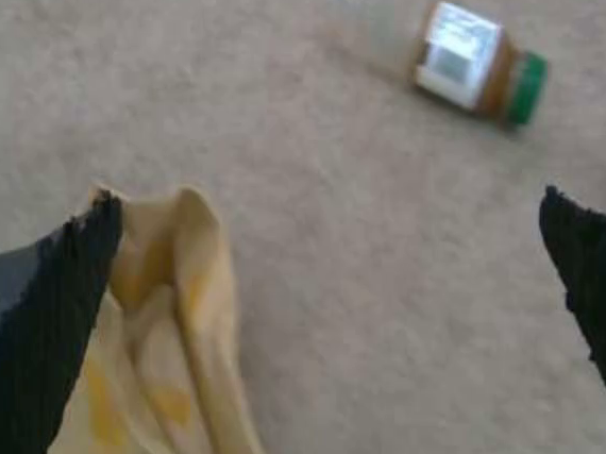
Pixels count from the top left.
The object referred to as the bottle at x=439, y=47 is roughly 18.7 cm long.
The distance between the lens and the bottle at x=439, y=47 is 37.7 cm.
